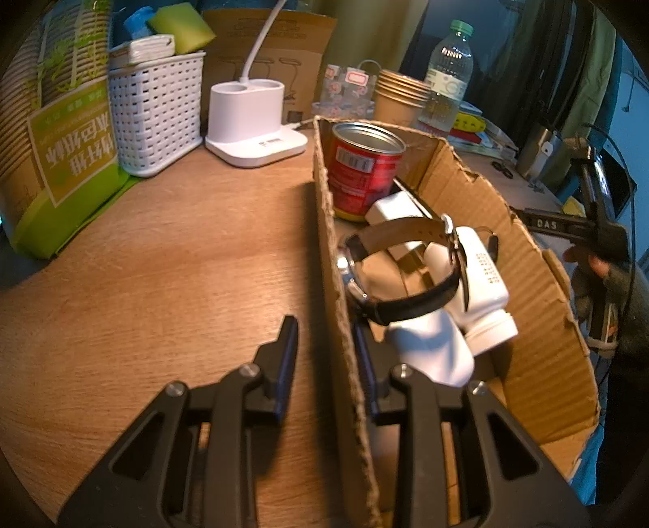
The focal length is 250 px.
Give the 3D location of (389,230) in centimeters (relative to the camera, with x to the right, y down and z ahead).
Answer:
(3.7, -1.7, 13.2)

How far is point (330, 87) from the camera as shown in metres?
0.242

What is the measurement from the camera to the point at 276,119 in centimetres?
25.9

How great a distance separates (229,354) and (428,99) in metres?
0.372

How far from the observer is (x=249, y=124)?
232mm

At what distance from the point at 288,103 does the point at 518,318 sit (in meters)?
0.345

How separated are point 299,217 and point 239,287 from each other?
0.077 m

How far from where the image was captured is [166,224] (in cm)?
16.2

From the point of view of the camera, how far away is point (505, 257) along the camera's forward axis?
0.134 m

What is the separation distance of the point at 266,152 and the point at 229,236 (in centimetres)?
11.3

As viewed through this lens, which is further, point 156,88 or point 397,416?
point 156,88

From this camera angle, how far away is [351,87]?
233 mm

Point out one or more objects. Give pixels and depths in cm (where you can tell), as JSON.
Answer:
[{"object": "green package", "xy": [61, 154]}, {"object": "red can", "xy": [361, 174], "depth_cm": 16.7}, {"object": "cardboard box", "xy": [539, 292]}, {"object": "white basket", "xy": [158, 113], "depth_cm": 16.1}, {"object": "wristwatch", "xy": [405, 300], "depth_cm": 10.3}]

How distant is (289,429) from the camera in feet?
0.321

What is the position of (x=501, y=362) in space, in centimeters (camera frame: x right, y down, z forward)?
(11.9, 6.6, 12.3)

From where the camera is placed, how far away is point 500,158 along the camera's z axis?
0.471m

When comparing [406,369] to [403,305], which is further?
[403,305]

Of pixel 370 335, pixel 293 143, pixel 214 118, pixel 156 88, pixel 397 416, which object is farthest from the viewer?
pixel 293 143
